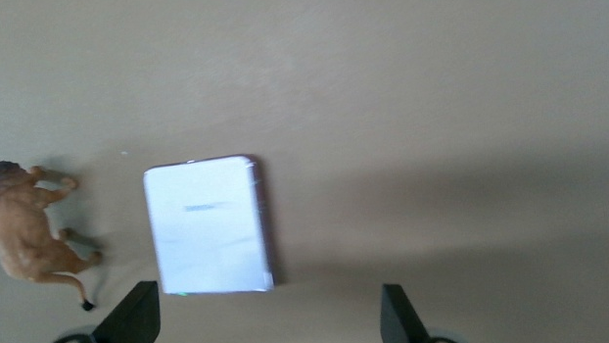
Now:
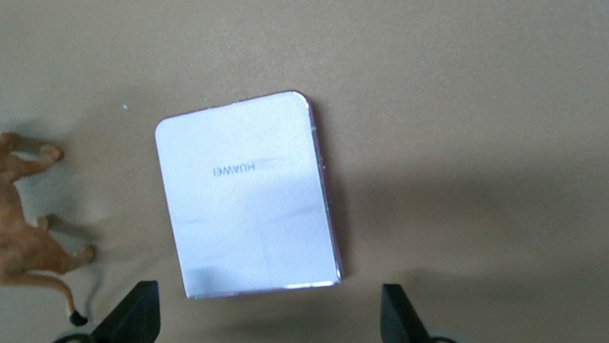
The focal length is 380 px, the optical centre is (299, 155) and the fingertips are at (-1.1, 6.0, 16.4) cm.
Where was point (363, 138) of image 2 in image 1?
[296, 186]
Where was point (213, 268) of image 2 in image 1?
[185, 275]
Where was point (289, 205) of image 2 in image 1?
[236, 235]
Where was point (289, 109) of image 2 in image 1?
[237, 169]
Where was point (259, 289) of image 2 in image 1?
[216, 291]
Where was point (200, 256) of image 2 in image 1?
[175, 266]
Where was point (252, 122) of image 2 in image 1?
[211, 176]
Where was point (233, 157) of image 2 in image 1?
[198, 199]
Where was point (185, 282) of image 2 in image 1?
[165, 284]
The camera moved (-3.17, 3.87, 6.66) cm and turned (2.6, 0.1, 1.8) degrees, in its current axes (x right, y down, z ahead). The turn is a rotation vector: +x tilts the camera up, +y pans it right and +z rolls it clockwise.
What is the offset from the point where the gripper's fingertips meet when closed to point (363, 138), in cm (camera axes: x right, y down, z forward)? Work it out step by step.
Same point in image 1: (296, 186)
Lens distortion: small
Without the rotation = (296, 186) rotated by (-2.6, -0.1, -1.8) degrees = (297, 204)
Shift in x = 297 - 363 = -66 px
Pixels from centre = 297 - 299 = -2 px
Depth = (focal length × move right - pixels from centre × move ahead) / shift = (380 × (-3.17) - (-2) × 6.66) / (-66) = (-1204.6 - (-13.32)) / (-66) = -1191.28 / (-66) = 18.0 cm
Right of the camera = (x - centre x) × depth / focal length = (363 - 299) × 18.0 / 380 = 3.0 cm
Down from the camera = (y - centre y) × depth / focal length = (138 - 155) × 18.0 / 380 = -0.8 cm
Offset = (right, down, depth) - fingertips = (3.0, -0.8, 18.0) - (-1.1, 6.0, 16.4) = (4.1, -6.8, 1.6) cm
Would the fingertips close on that exact spot? no
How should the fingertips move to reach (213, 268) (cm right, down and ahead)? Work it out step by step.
Same point in image 1: (185, 275)
Lens distortion: small
Without the rotation = (185, 275) rotated by (-2.6, -0.1, -1.8) degrees = (187, 298)
Shift in y = 298 - 268 = 30 px
Pixels from centre = 298 - 155 = 143 px
Depth = (focal length × move down - pixels from centre × move ahead) / shift = (380 × 3.87 - 143 × 6.66) / 30 = (1470.6 - 952.38) / 30 = 518.22 / 30 = 17.3 cm
Right of the camera = (x - centre x) × depth / focal length = (213 - 299) × 17.3 / 380 = -3.9 cm
Down from the camera = (y - centre y) × depth / focal length = (268 - 155) × 17.3 / 380 = 5.1 cm
Offset = (right, down, depth) - fingertips = (-3.9, 5.1, 17.3) - (-1.1, 6.0, 16.4) = (-2.8, -0.9, 0.9) cm
Would the fingertips close on that exact spot? maybe
